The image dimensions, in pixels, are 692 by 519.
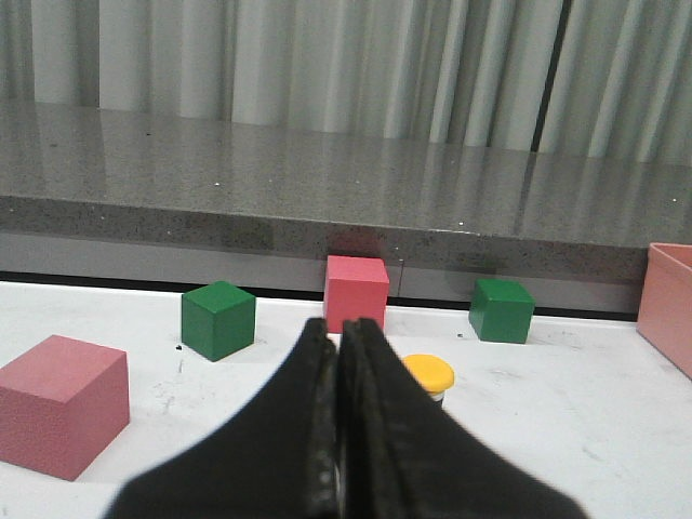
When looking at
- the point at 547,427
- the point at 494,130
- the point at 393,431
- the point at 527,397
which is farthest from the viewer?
the point at 494,130

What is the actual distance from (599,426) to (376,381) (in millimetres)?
422

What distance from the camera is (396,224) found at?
1.901 feet

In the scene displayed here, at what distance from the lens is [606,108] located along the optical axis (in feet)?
3.863

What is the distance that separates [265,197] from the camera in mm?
625

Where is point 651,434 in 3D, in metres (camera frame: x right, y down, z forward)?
(0.248, 0.162, 0.435)

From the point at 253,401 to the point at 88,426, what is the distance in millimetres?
310

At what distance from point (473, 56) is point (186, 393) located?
0.981 meters

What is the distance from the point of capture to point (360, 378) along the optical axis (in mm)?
96

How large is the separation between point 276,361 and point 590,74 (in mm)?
1034

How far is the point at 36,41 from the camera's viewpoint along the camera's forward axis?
3.557 feet

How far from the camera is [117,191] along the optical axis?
590mm

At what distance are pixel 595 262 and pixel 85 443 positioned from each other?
52.1 cm

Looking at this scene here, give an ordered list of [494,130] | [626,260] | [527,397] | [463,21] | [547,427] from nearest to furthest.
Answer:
[547,427]
[527,397]
[626,260]
[463,21]
[494,130]

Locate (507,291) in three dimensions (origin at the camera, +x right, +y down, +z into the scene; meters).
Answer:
(0.168, 0.058, 0.554)

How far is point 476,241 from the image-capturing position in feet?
1.902

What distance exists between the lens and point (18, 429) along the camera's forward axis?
12.86 inches

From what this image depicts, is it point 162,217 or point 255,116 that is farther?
point 255,116

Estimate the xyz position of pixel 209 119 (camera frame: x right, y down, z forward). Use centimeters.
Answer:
(-30.1, -25.3, 116.3)

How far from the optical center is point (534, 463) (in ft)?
1.273

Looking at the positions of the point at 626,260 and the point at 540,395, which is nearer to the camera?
the point at 540,395

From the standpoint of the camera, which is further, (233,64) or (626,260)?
(233,64)

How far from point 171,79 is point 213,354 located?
2.822ft
